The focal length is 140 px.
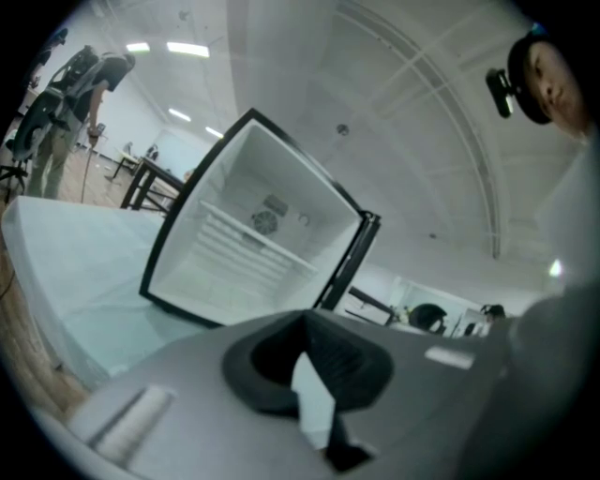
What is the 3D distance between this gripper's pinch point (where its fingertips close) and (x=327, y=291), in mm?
272

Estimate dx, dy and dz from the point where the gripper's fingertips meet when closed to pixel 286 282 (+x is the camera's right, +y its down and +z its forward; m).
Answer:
(-0.060, 0.100, 0.385)

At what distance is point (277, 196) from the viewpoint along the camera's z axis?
47.3cm

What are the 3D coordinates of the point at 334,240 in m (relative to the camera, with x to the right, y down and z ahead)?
(0.100, 0.001, 0.417)

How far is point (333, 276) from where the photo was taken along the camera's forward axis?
36.6 centimetres

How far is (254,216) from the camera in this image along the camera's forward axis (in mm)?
451

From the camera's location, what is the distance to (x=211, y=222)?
39.5 centimetres

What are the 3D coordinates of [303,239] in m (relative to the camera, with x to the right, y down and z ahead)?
(0.009, -0.003, 0.540)

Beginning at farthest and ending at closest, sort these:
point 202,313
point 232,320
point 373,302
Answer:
point 373,302, point 232,320, point 202,313

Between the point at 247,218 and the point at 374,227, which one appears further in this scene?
the point at 247,218

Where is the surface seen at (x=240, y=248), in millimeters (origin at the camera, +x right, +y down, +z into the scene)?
(-200, 29, 447)

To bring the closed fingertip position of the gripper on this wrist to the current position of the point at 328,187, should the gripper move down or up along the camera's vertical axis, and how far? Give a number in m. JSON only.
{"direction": "up", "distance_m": 0.179}

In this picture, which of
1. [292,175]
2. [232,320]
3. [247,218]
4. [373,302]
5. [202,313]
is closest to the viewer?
[202,313]

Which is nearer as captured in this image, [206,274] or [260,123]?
[260,123]

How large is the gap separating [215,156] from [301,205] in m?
0.339

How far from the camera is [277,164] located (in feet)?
1.067

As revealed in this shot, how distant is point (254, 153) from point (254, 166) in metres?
0.084

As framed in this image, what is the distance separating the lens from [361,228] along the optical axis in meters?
0.379

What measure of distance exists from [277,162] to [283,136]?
7.2 centimetres

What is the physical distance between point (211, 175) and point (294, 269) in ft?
1.262

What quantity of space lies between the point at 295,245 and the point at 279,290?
0.178m

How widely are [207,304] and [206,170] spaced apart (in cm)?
28.6

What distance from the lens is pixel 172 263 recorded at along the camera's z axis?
0.852 ft

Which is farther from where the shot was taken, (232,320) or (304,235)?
(304,235)

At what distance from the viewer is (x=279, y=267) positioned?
1.696 ft

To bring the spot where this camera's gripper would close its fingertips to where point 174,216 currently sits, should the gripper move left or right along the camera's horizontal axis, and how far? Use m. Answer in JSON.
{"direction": "left", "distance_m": 0.230}

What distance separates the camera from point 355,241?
0.375 metres
